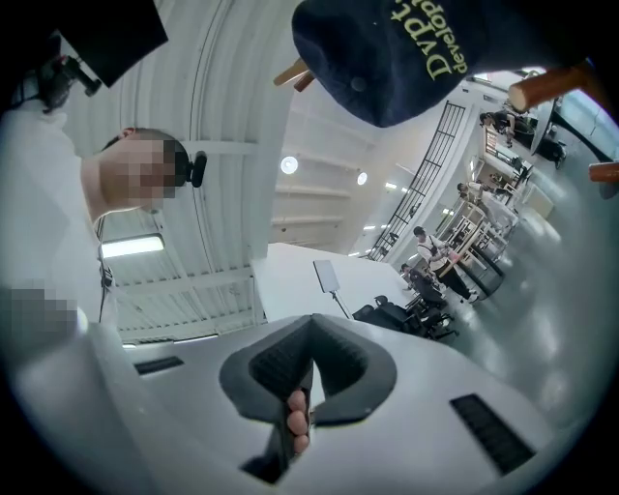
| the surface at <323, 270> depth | 6.1 ft |
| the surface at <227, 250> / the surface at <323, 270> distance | 5.2 ft |
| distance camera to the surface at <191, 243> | 5.9 ft |
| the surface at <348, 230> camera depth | 26.5 ft |
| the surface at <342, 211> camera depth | 25.7 ft |
